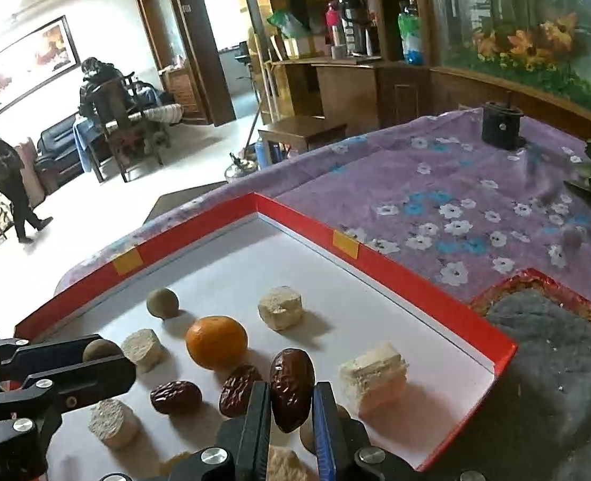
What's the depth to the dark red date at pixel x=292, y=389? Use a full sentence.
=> Measured from the camera, the dark red date at pixel x=292, y=389 is 10.7 centimeters away.
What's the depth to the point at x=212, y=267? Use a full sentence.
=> Measured from the camera, the point at x=212, y=267 is 26.2 centimeters away.
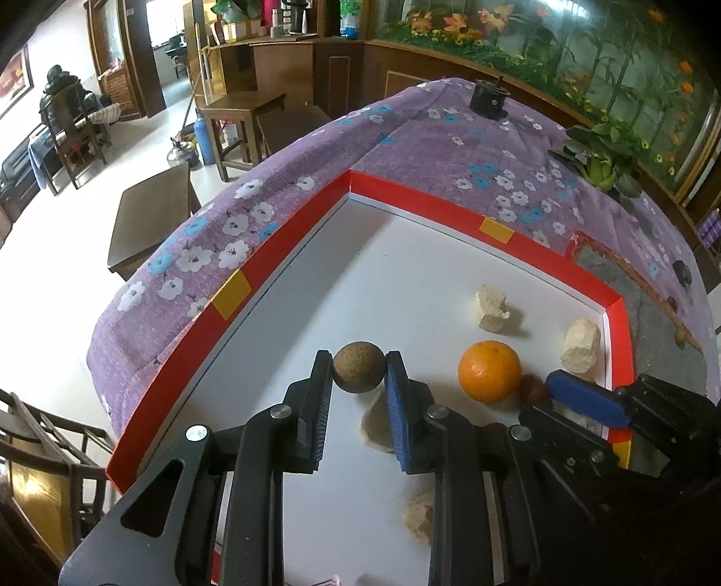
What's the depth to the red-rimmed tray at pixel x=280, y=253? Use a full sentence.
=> Measured from the camera, the red-rimmed tray at pixel x=280, y=253 is 16.7 centimeters away.
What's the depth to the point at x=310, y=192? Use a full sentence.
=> Measured from the camera, the point at x=310, y=192 is 22.8 centimeters away.
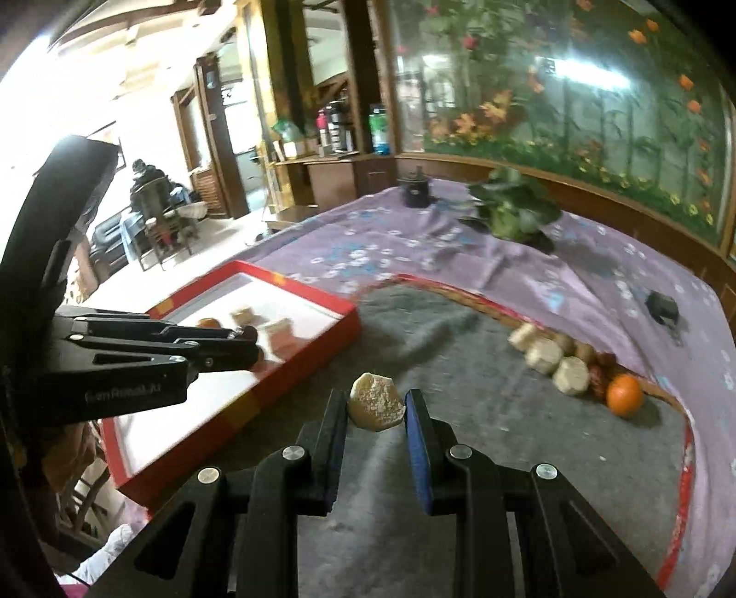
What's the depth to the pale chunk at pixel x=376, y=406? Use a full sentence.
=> Measured from the camera, the pale chunk at pixel x=376, y=406 is 11.2 centimeters away.
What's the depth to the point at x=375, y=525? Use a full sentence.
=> Measured from the camera, the point at x=375, y=525 is 14.3 centimeters away.
